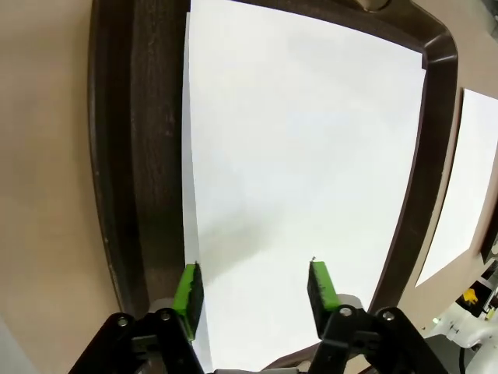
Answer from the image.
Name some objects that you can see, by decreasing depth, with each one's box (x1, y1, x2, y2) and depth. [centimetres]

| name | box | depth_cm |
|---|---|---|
| white paper sheet | [416, 90, 498, 286] | 31.0 |
| white paper sheet | [189, 0, 425, 370] | 17.9 |
| dark brown tray | [88, 0, 458, 316] | 12.3 |

